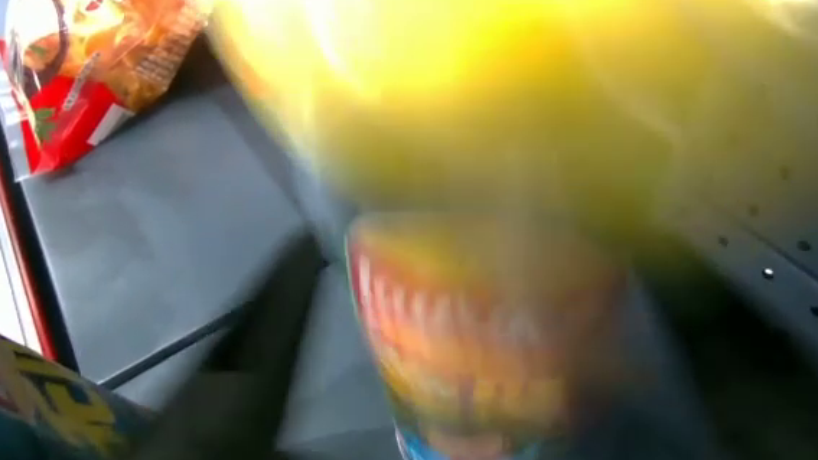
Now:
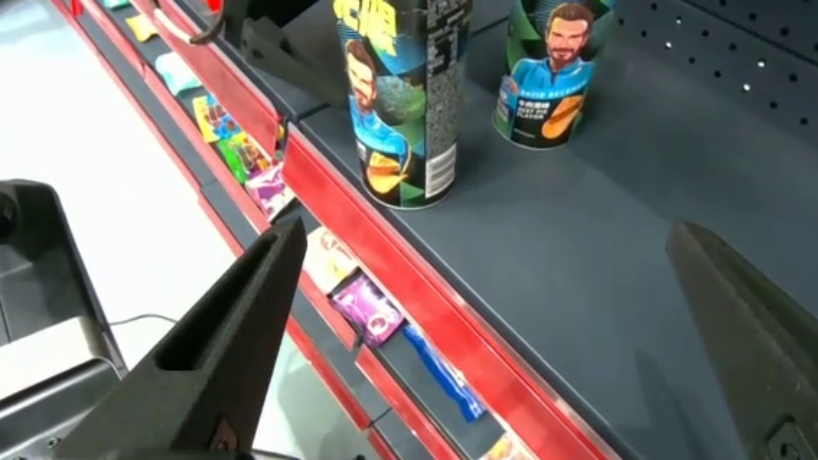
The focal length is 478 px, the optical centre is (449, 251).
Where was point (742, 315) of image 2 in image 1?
on the gripper
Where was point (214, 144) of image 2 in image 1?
hidden
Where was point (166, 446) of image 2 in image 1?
on the gripper
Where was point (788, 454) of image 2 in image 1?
on the gripper
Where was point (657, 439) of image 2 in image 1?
out of view
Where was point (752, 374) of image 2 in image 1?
on the gripper
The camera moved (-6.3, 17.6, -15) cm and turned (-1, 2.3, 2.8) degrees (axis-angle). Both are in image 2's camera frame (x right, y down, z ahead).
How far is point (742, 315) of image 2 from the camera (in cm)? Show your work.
Same point in image 1: it moves with the camera, so can't triangulate
Estimated depth ≈ 9.1 cm
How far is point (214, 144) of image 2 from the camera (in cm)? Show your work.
Same point in image 1: hidden, so can't triangulate
Estimated depth ≈ 89.9 cm
